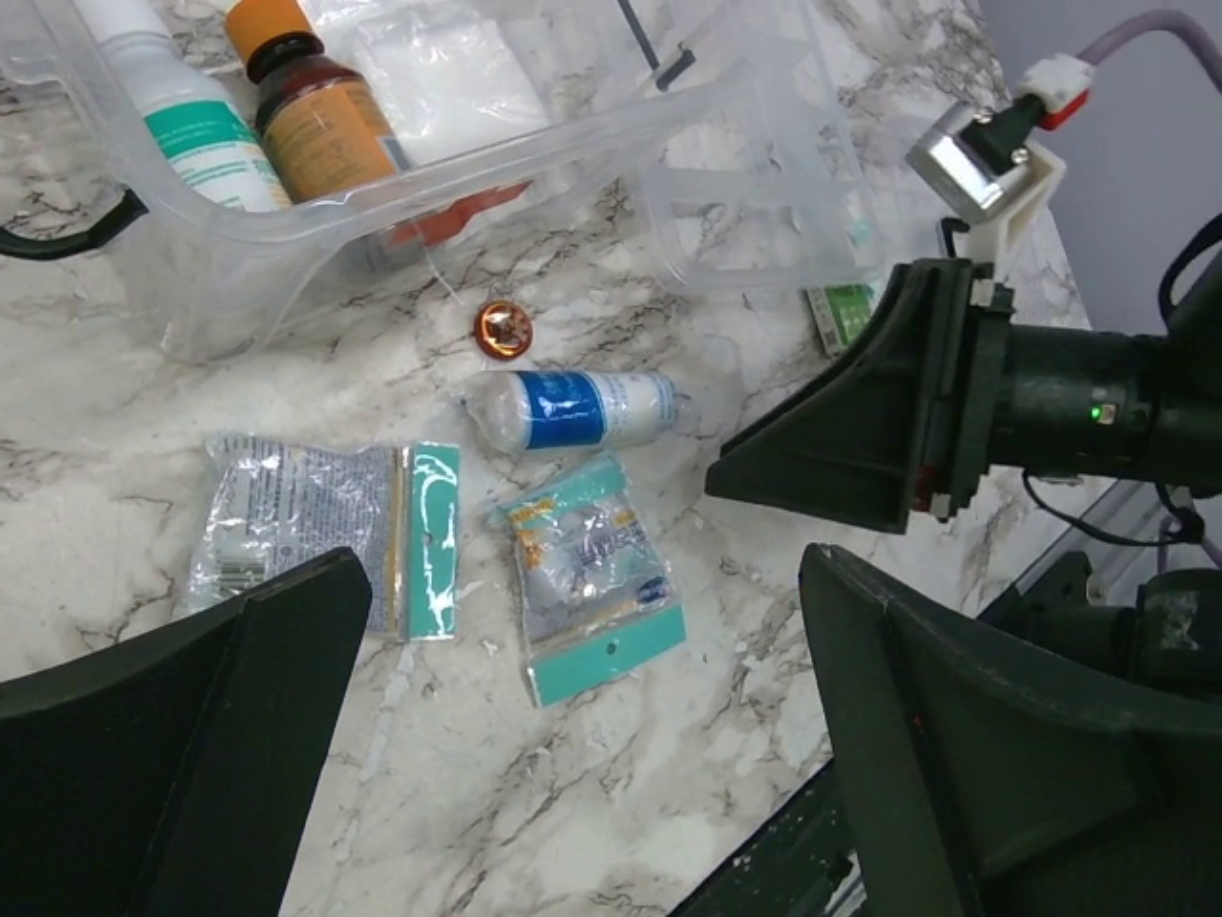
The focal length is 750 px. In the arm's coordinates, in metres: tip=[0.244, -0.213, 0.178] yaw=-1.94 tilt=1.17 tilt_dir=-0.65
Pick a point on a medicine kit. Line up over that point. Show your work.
Medicine kit: at (701, 104)
Where the gripper would land: (362, 594)
Gap right in the picture ≈ 0.072 m
Gap up in the picture ≈ 0.163 m
Picture right, in the arm's axes = (cos(yaw), sin(yaw)) = (cos(-1.94), sin(-1.94)) = (-0.361, -0.933)
Picture up, in the arm's axes = (-sin(yaw), cos(yaw)) = (0.933, -0.361)
Move = gap right · picture right + gap up · picture up = 0.072 · (-0.361, -0.933) + 0.163 · (0.933, -0.361) = (0.126, -0.126) m
Goal = tip + move = (0.244, -0.213) + (0.126, -0.126) = (0.370, -0.339) m
Distance to move = √(0.126² + (-0.126)²) = 0.178 m
Lined up before moving (within 0.02 m)? 0.178 ≥ 0.02, so no
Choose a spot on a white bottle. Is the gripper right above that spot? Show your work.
White bottle: at (197, 125)
Where the gripper would land: (362, 594)
Gap right in the picture ≈ -0.074 m
Gap up in the picture ≈ 0.143 m
Picture right, in the arm's axes = (cos(yaw), sin(yaw)) = (cos(-1.94), sin(-1.94)) = (-0.361, -0.933)
Picture up, in the arm's axes = (-sin(yaw), cos(yaw)) = (0.933, -0.361)
Move = gap right · picture right + gap up · picture up = -0.074 · (-0.361, -0.933) + 0.143 · (0.933, -0.361) = (0.160, 0.017) m
Goal = tip + move = (0.244, -0.213) + (0.160, 0.017) = (0.404, -0.196) m
Distance to move = √(0.160² + 0.017²) = 0.161 m
Lined up (within 0.02 m)? 0.161 ≥ 0.02, so no
